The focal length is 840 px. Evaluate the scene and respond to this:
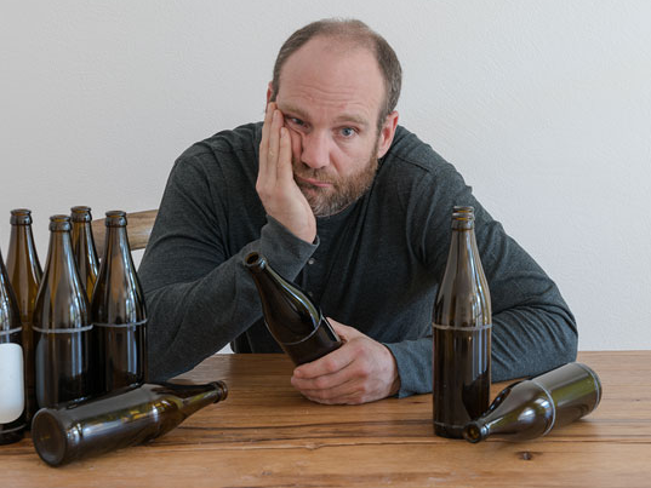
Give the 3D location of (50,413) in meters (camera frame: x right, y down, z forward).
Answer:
(-0.30, 0.18, 0.91)

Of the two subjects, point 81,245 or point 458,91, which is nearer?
point 81,245

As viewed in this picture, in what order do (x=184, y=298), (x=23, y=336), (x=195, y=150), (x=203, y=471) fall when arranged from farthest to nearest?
(x=195, y=150) > (x=184, y=298) > (x=23, y=336) > (x=203, y=471)

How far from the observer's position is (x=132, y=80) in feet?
7.48

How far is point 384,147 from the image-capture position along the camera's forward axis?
1626 mm

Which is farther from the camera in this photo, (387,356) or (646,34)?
(646,34)

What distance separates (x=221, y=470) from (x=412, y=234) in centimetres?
80

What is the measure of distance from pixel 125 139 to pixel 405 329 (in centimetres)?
102

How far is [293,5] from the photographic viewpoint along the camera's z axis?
2271 millimetres

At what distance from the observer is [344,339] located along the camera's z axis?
1.23 meters

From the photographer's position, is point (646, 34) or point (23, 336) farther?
point (646, 34)

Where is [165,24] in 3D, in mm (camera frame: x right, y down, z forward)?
(-428, -587, 2265)

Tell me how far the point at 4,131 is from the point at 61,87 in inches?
7.7

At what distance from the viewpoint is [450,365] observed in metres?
1.00

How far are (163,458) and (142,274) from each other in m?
0.59

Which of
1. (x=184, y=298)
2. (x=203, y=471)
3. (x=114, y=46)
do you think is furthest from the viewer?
(x=114, y=46)

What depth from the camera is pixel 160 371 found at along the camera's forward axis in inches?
50.6

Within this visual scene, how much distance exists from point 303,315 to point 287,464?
27 centimetres

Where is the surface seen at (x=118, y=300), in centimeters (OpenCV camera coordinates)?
(-25, 7, 104)

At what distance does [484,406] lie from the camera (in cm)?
102

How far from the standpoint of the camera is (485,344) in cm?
101

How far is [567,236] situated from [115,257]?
1.64 m

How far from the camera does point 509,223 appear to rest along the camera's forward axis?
2367 mm
